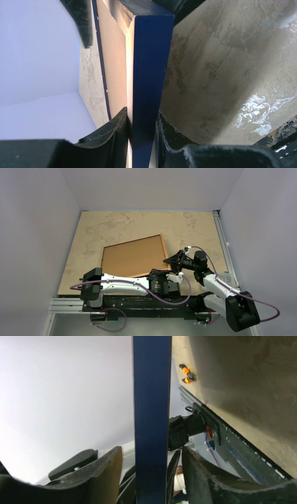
the blue rail at (151,399) depth ... 9.7 cm
the orange clip at (187,372) or the point at (119,442) in front ... the orange clip at (187,372)
the point at (280,454) range from camera ... 24.4 cm
real distance the point at (119,442) to the orange clip at (187,372) ... 48.6 cm
nearer to lens (the point at (109,347) / the point at (49,456)) ... the point at (109,347)
the point at (116,343) distance from lens ... 72.0 cm
